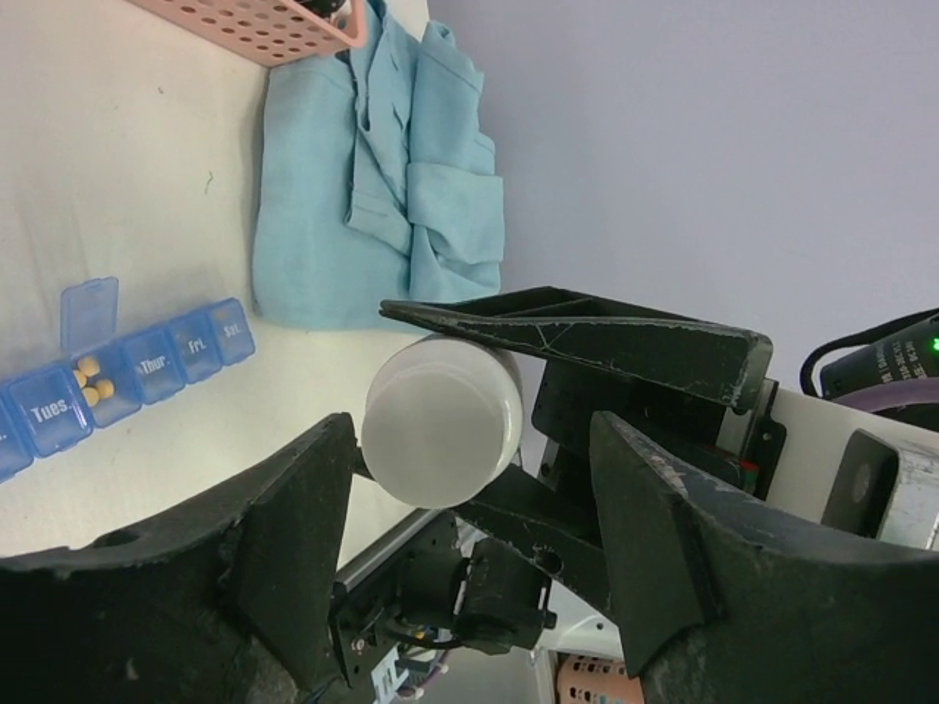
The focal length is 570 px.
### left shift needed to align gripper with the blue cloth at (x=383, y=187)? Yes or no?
Yes.

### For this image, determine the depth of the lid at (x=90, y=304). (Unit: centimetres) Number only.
26.8

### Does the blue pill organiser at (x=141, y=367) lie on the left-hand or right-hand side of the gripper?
left

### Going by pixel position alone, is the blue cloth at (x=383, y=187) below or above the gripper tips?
Above.

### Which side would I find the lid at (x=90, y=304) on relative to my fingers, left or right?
left

